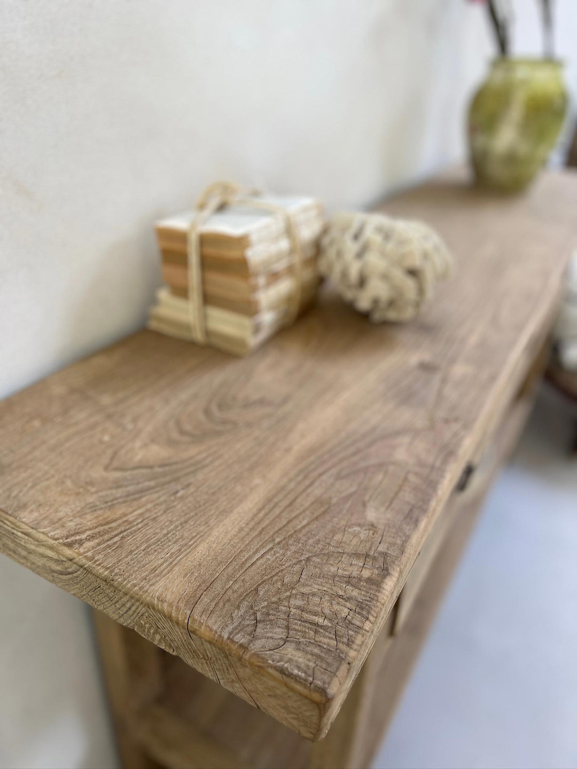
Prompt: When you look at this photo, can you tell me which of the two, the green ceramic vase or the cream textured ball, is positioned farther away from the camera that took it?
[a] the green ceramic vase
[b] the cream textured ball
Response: a

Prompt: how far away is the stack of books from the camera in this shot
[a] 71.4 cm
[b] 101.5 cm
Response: a

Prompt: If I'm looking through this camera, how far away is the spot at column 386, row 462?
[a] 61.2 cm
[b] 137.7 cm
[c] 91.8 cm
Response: a

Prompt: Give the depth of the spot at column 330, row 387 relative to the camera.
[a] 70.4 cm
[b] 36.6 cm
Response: a

